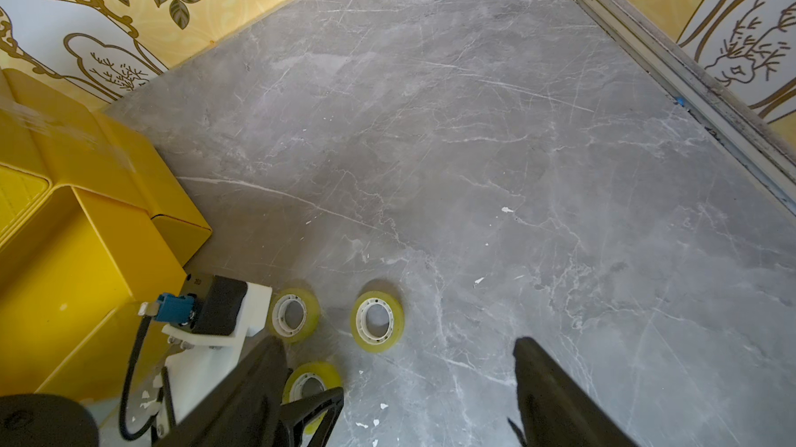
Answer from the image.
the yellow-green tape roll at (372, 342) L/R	left
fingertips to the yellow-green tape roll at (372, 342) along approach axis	12 cm
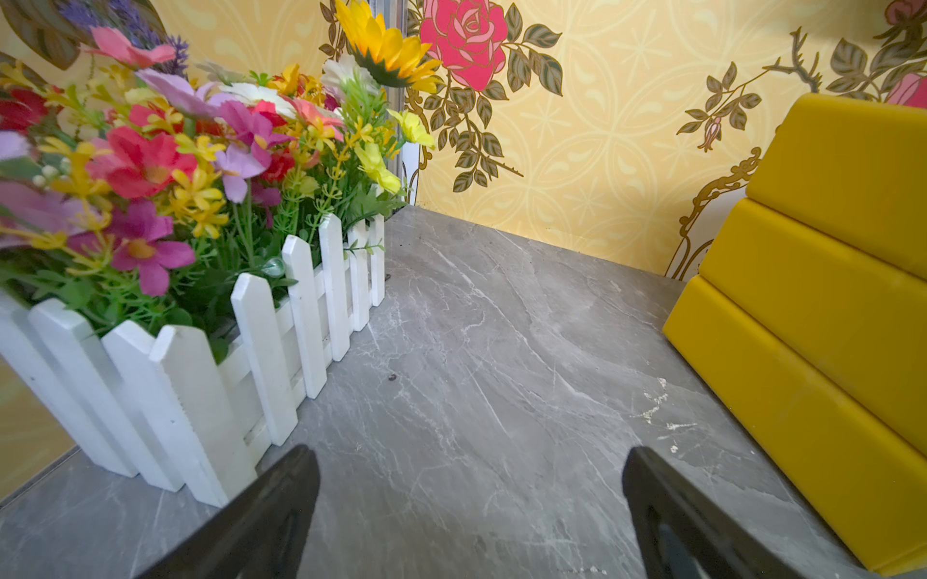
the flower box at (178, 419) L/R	left
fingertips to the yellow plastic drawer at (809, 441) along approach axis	9 cm
